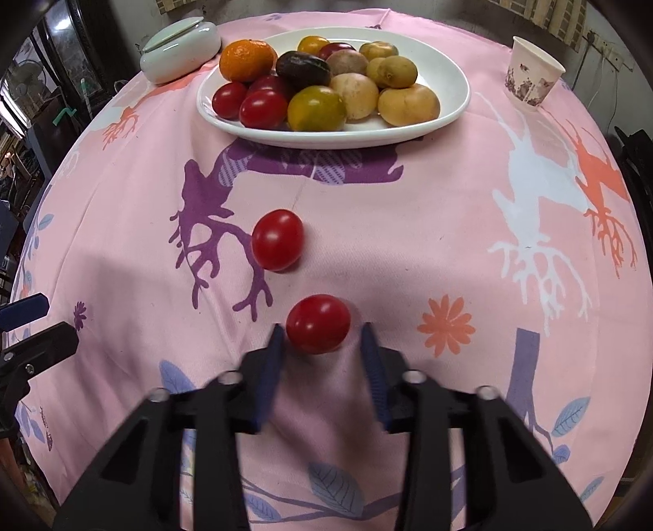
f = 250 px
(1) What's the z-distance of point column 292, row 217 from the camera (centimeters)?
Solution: 12.8 cm
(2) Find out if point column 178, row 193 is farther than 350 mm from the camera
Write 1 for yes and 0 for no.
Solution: 0
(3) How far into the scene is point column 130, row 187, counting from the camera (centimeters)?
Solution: 17.9 cm
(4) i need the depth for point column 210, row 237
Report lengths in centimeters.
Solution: 15.2 cm
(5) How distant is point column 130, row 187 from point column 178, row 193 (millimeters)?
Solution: 77 mm
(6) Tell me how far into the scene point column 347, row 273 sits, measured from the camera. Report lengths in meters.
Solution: 0.139 m
